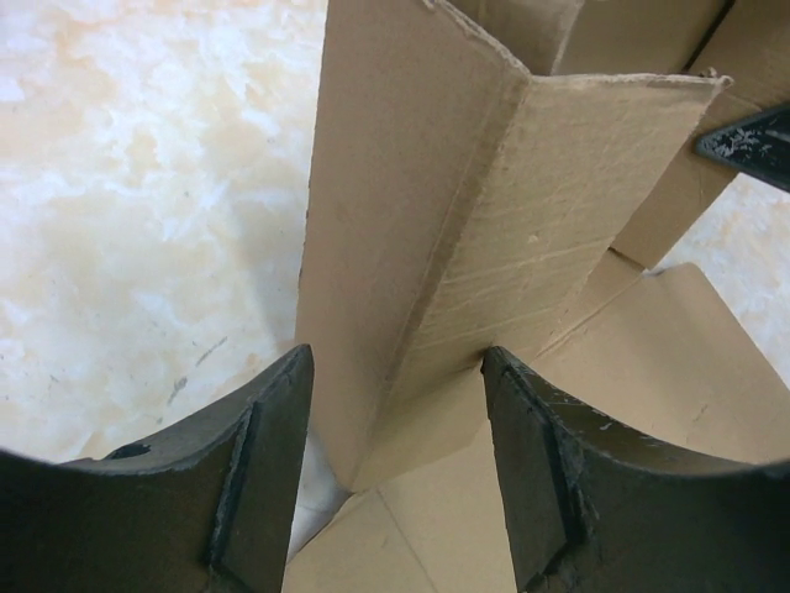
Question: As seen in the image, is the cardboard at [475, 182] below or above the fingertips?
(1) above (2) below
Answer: (1) above

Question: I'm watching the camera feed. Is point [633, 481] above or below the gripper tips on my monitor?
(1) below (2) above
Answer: (1) below

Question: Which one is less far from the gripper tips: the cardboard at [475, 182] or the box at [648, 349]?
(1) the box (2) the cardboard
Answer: (2) the cardboard

